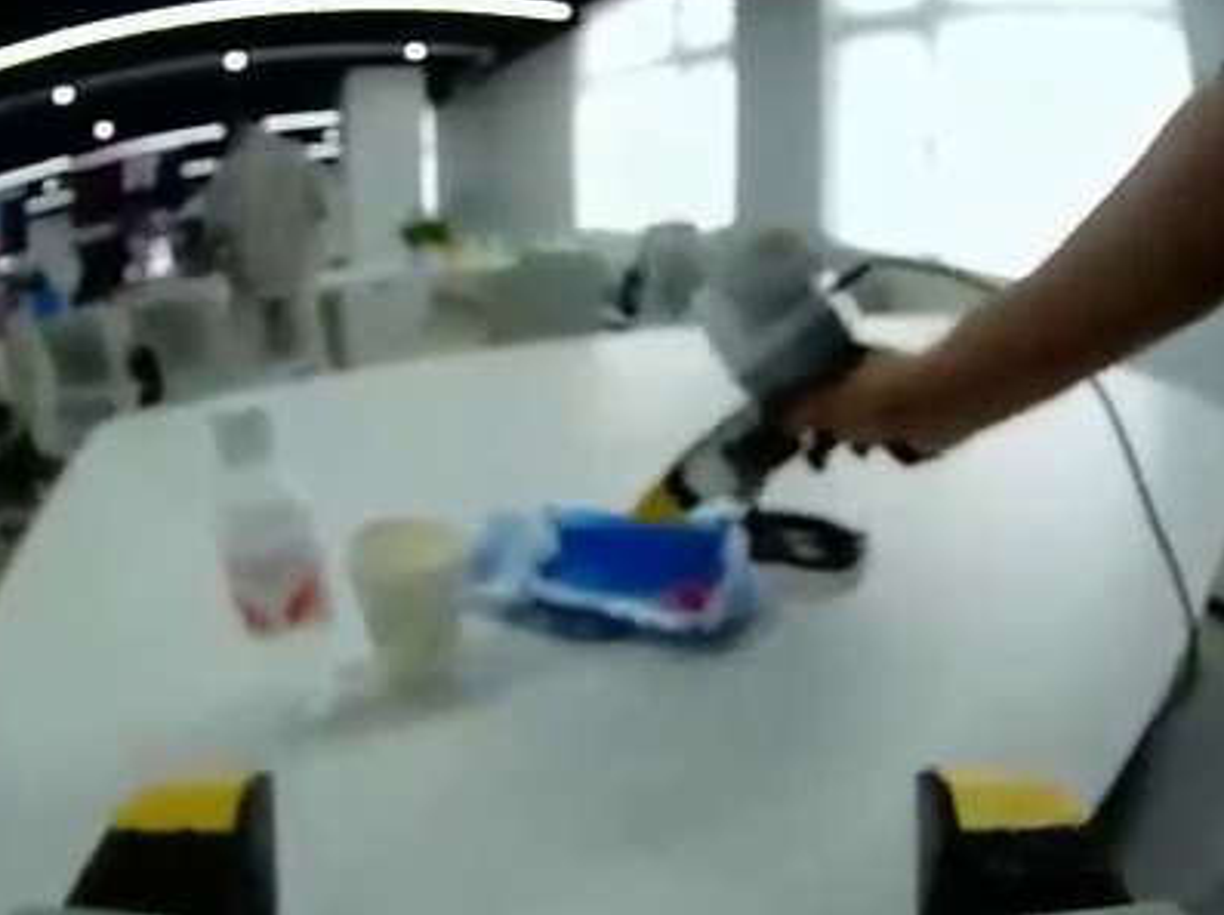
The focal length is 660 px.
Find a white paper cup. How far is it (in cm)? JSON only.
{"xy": [408, 562], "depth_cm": 33.4}
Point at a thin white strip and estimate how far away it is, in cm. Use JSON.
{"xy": [303, 1], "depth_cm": 302.5}
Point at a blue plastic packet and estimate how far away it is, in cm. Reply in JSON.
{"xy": [578, 571], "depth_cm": 44.5}
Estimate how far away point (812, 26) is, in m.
2.411
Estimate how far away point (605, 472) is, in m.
0.657
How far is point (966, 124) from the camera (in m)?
2.011
